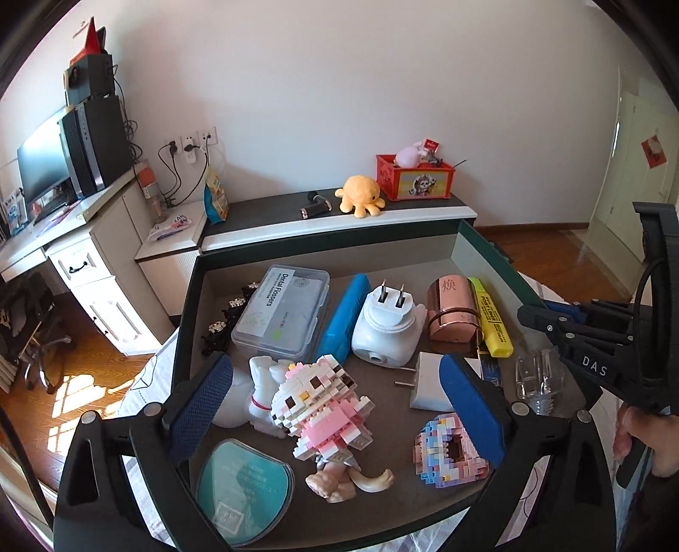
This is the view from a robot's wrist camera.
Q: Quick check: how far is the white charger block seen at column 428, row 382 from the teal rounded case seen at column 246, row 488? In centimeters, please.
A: about 13.3 centimeters
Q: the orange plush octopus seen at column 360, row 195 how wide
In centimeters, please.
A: about 17.2 centimeters
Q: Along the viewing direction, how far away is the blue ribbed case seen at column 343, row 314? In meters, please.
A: about 0.208 meters
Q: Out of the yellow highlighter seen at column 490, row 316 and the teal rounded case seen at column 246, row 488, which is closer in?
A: the teal rounded case
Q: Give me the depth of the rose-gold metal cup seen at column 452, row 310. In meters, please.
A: about 0.183 meters
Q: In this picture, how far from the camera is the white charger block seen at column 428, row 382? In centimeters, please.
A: about 16.0 centimeters
